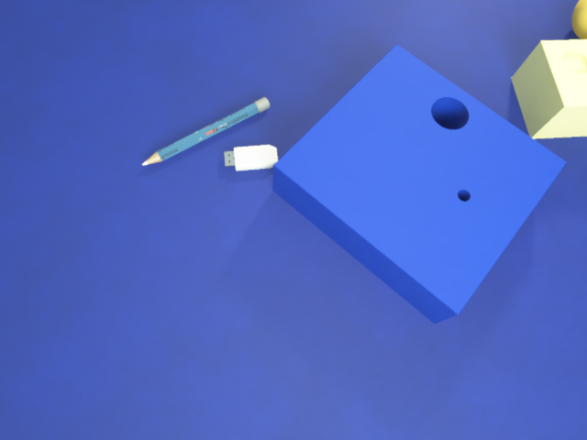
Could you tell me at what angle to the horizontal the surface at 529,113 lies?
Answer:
approximately 90 degrees
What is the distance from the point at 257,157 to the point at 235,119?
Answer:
approximately 4.3 cm
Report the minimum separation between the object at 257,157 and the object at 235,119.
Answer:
approximately 2.0 cm
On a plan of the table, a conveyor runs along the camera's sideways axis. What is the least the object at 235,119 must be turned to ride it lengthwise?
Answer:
approximately 33 degrees
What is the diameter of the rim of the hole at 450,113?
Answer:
approximately 3.2 cm
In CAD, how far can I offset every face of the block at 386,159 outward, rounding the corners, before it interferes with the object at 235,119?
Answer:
approximately 5.7 cm
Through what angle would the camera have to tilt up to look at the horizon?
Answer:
approximately 69 degrees
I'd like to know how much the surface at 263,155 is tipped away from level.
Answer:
approximately 0 degrees
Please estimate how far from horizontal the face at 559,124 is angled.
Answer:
approximately 90 degrees
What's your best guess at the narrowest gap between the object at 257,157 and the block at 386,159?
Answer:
approximately 1.3 cm
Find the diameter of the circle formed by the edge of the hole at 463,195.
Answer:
approximately 1.0 cm
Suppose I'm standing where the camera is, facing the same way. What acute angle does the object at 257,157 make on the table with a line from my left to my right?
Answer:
approximately 7 degrees
